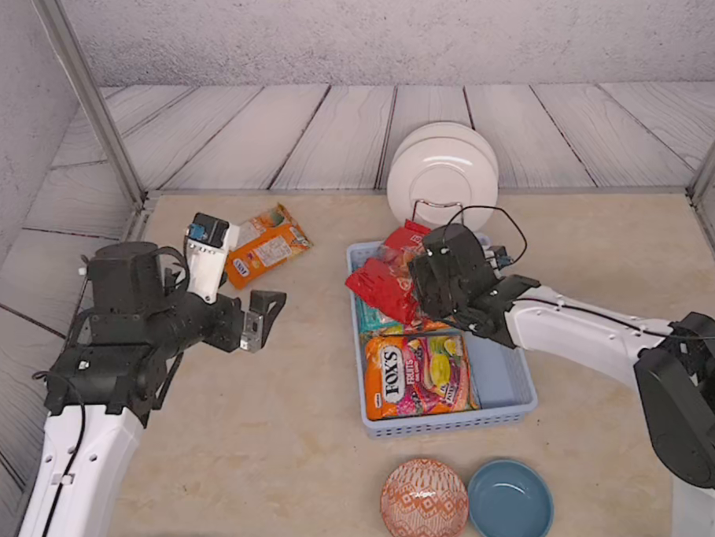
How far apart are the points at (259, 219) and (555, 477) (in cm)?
69.4
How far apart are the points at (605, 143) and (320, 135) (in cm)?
56.4
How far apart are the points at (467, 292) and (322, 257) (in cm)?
47.1
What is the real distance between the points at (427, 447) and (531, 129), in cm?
62.3
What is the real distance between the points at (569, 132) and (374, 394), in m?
0.640
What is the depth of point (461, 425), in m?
0.884
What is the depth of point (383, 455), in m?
0.881
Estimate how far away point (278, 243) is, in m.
1.128
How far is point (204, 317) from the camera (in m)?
0.638
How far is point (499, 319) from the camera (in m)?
0.671
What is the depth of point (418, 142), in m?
1.045
